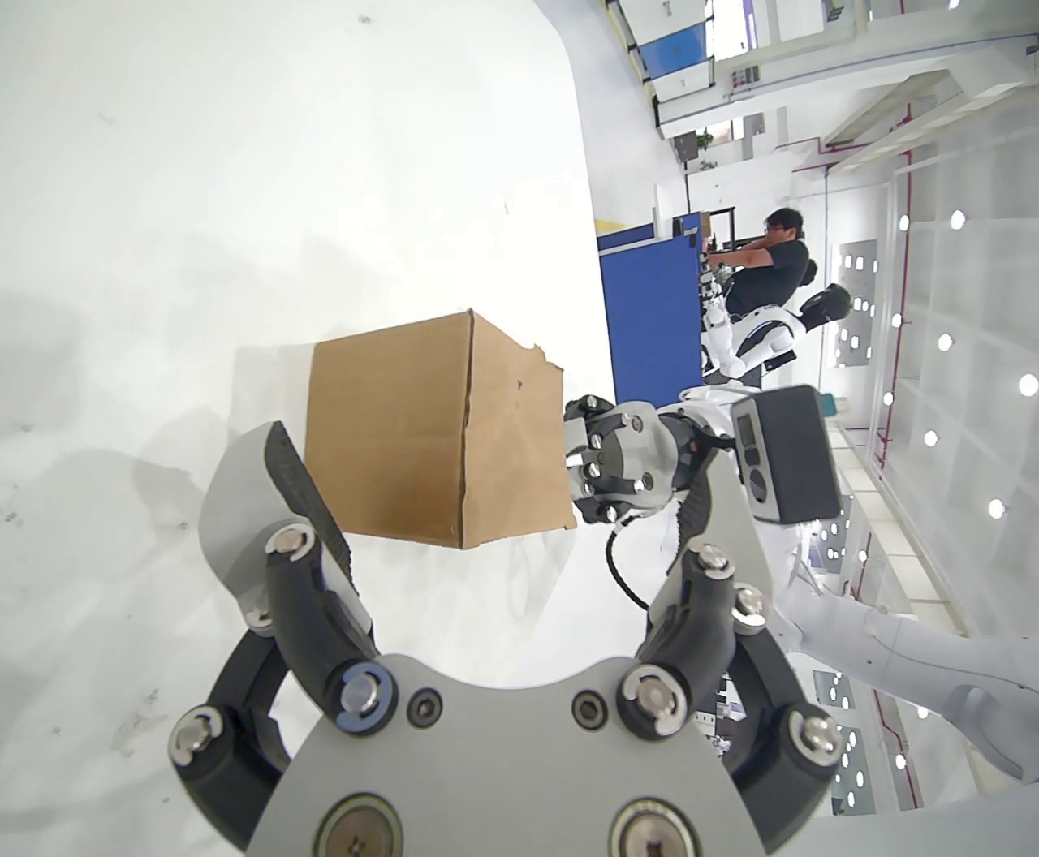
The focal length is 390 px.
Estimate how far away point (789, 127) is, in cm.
487.2
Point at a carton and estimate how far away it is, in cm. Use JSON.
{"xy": [430, 439], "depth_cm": 13.2}
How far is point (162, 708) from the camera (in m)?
0.114
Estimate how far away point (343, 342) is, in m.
0.158
